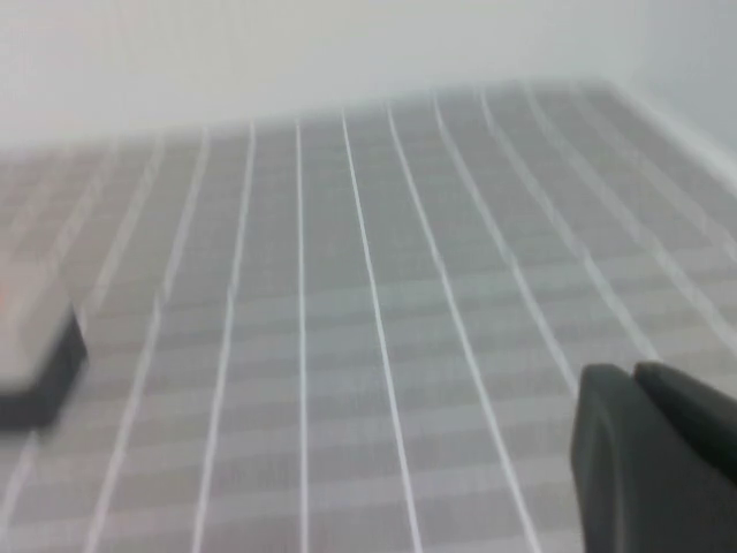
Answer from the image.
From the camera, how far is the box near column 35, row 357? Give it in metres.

0.354m.

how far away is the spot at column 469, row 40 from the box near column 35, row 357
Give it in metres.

0.467m.

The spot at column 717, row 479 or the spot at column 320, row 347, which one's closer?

The spot at column 717, row 479.

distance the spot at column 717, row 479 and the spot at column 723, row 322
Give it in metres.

0.343m.

